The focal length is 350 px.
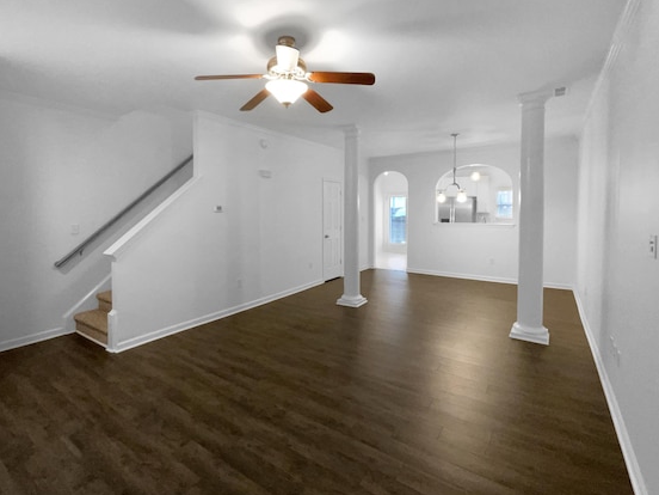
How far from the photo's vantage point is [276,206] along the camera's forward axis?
18.3ft

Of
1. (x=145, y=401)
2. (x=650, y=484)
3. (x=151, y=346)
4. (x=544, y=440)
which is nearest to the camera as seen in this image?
(x=650, y=484)

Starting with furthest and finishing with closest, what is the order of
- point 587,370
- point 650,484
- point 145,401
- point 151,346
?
point 151,346 → point 587,370 → point 145,401 → point 650,484

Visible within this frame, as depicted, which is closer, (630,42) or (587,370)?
(630,42)

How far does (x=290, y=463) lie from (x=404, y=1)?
2.78 m

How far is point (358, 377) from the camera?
116 inches

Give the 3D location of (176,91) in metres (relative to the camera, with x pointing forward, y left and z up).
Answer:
(3.60, 1.58, 1.59)

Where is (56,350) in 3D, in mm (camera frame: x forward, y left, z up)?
(3551, 2868, -1089)

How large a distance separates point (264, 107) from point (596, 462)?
4.34m

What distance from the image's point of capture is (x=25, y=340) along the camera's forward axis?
373cm

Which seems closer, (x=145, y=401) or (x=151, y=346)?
(x=145, y=401)

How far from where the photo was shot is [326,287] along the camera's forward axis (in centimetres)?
649

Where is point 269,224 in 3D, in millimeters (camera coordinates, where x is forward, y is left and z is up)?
(5461, 952, 358)

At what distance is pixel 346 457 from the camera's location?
1.96 meters

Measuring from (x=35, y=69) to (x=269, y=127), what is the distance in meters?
2.76

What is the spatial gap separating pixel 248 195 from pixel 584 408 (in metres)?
4.41

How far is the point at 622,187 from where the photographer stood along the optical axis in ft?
7.82

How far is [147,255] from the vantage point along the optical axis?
3.81m

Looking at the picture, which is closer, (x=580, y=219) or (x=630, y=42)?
(x=630, y=42)

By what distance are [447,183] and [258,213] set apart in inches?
273

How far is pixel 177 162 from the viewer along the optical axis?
5183 mm

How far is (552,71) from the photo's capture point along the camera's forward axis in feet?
10.5

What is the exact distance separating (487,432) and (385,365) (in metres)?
1.12
